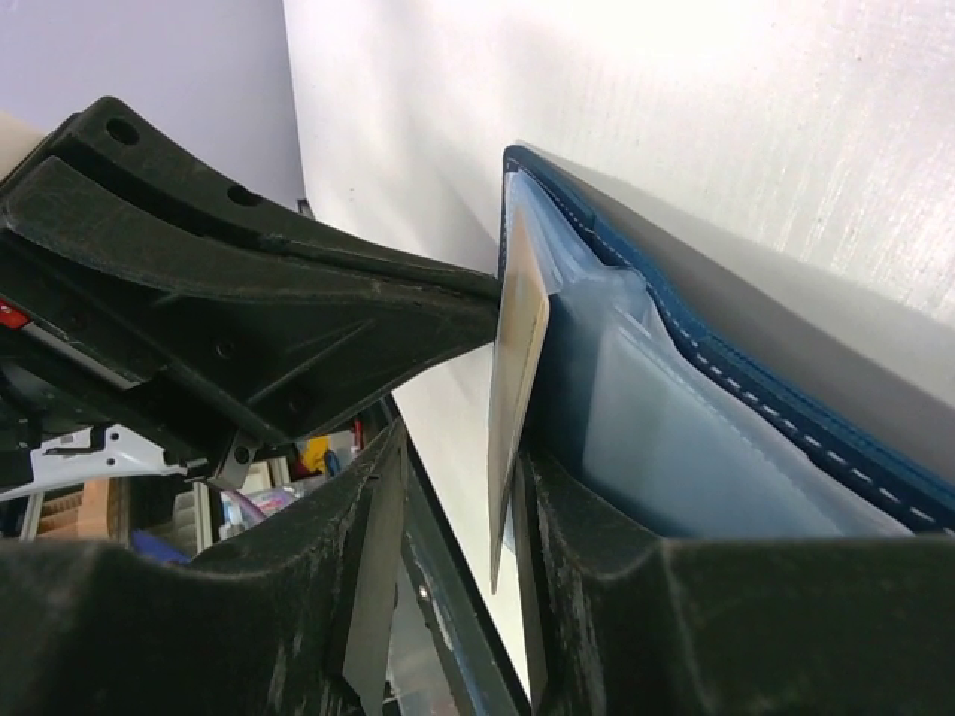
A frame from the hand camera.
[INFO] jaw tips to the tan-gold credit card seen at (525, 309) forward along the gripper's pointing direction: 0.7 centimeters.
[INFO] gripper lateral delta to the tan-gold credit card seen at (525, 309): Right 1.6 centimeters.
